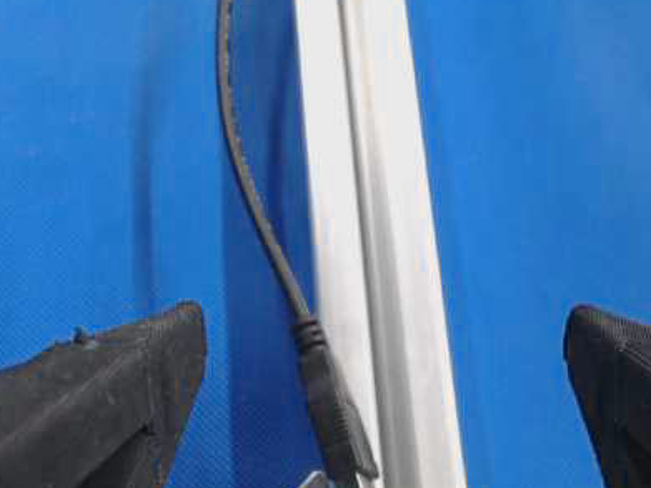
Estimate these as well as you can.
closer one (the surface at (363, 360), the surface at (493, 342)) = surface at (363, 360)
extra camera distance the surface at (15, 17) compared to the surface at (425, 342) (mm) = 77
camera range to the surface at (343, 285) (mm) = 250
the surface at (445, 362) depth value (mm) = 244
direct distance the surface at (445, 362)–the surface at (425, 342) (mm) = 7
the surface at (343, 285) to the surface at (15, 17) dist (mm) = 143
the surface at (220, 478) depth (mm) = 256
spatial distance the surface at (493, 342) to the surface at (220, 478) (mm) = 79
